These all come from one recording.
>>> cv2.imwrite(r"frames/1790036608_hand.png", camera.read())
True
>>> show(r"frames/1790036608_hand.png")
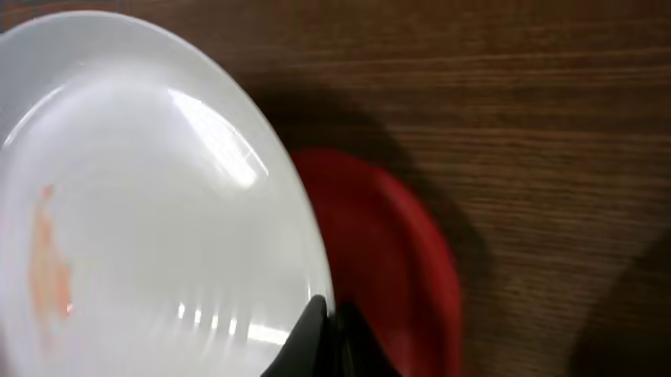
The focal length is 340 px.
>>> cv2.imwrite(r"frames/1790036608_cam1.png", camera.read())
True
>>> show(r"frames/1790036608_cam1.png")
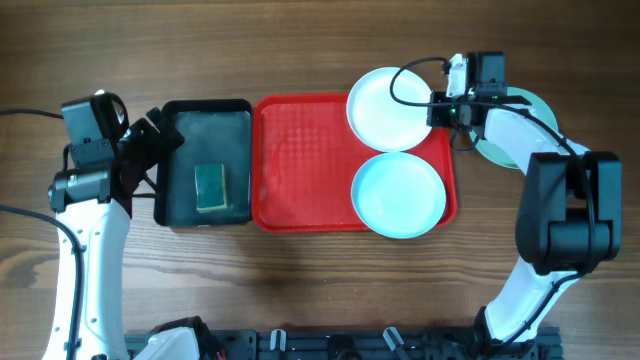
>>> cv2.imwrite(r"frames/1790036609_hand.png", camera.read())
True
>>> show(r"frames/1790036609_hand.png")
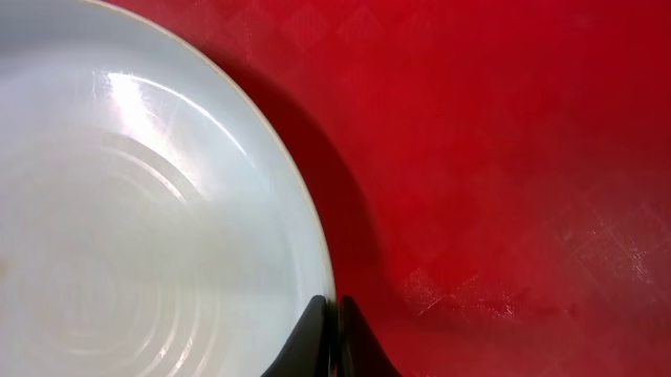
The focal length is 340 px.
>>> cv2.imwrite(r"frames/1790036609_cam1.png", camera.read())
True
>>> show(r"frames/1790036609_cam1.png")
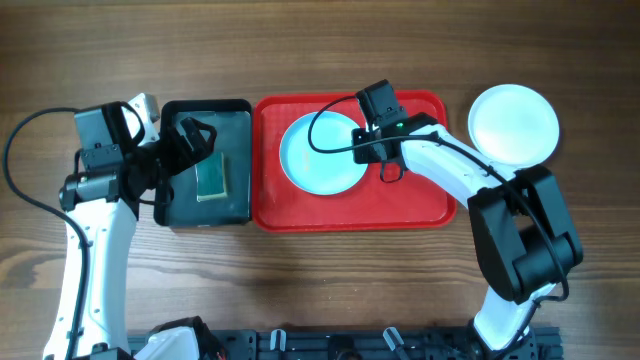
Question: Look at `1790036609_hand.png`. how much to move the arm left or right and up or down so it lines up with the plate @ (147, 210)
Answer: left by 0.061 metres, then up by 0.018 metres

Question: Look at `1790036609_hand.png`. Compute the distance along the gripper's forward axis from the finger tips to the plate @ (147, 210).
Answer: approx. 0.026 metres

